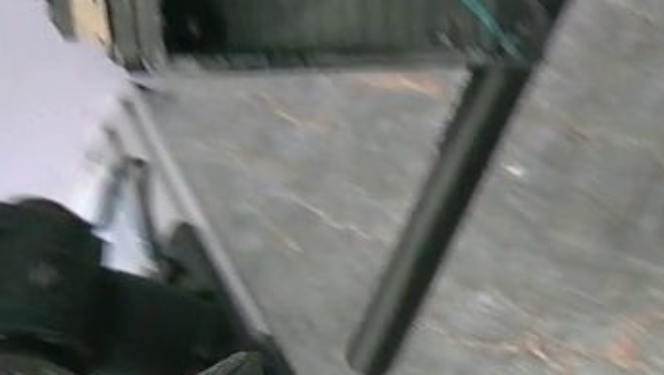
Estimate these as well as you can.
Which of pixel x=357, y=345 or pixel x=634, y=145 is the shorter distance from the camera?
pixel x=357, y=345
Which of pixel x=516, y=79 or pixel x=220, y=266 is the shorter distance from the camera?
pixel x=516, y=79
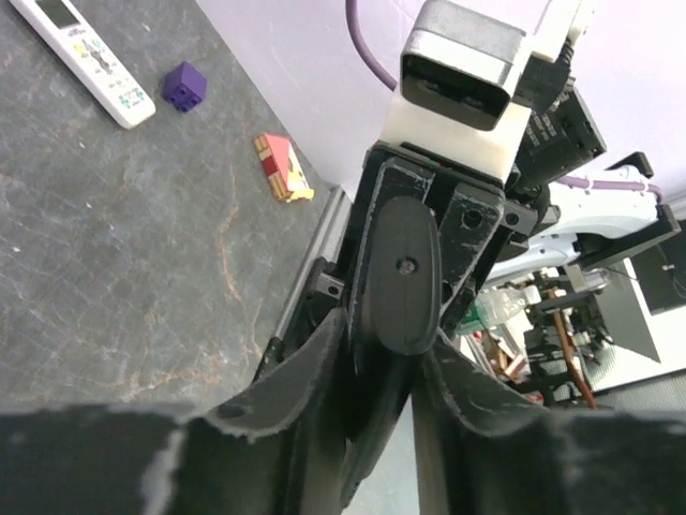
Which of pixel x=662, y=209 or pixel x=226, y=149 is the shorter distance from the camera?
pixel x=662, y=209
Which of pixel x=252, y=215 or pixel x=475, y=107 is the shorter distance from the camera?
pixel x=475, y=107
